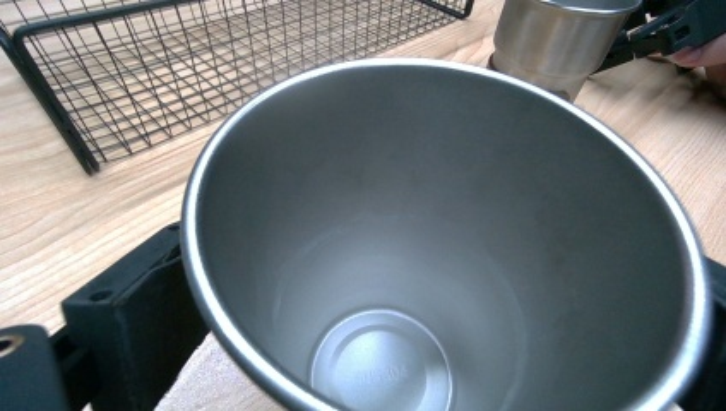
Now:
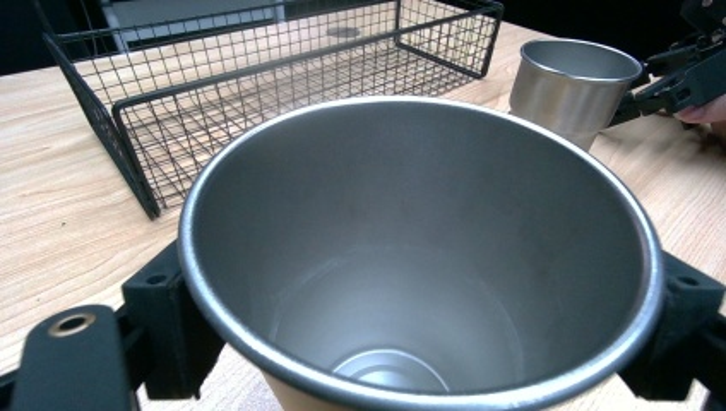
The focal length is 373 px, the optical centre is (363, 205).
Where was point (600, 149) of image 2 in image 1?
[588, 96]
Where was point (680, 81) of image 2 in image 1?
[680, 17]
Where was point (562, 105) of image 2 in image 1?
[552, 42]
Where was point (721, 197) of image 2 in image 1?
[709, 146]
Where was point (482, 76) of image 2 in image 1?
[465, 15]
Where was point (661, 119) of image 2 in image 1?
[653, 63]
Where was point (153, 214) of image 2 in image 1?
[91, 169]
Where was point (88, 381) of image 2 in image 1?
on the gripper
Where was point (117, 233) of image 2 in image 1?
[48, 191]
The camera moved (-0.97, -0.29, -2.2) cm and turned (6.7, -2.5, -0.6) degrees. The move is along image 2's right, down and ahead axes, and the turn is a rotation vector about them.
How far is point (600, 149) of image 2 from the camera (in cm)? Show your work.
Match in image 1: (588, 96)
Lens distortion: small
With the camera's turn undone = (588, 96) rotated by (-6.7, 2.5, 0.6) degrees = (605, 142)
Disparity in y = 142 − 149 = -7 px, too small to triangulate
Depth ≈ 32.7 cm
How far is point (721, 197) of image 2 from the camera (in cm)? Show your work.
Match in image 1: (709, 146)
Lens distortion: small
With the camera's turn undone = (709, 146) rotated by (-6.7, 2.5, 0.6) degrees = (737, 192)
Disparity in x = 737 − 721 = 16 px
Pixels from centre = 737 − 363 = 374 px
Depth = (focal length × move right − pixels from centre × move ahead) ÷ disparity = (373 × (-0.97) − 374 × (-2.2)) ÷ 16 = (-361.81 − (-822.8)) ÷ 16 = 460.99 ÷ 16 = 28.8 cm
